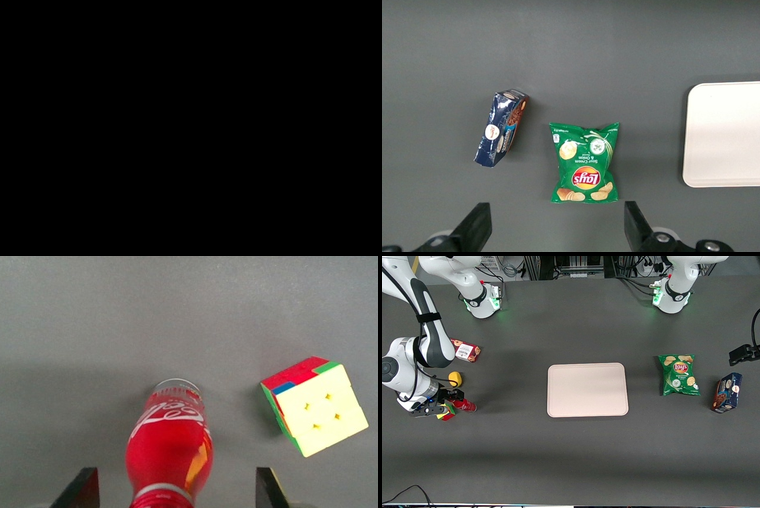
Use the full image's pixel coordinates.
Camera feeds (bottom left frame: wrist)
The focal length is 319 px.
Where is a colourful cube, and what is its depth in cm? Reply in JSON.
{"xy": [314, 406], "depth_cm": 24.1}
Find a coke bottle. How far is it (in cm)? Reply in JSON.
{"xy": [169, 479], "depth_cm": 14.1}
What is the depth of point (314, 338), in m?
0.284
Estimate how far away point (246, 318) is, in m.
0.278
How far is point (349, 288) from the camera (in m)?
0.279
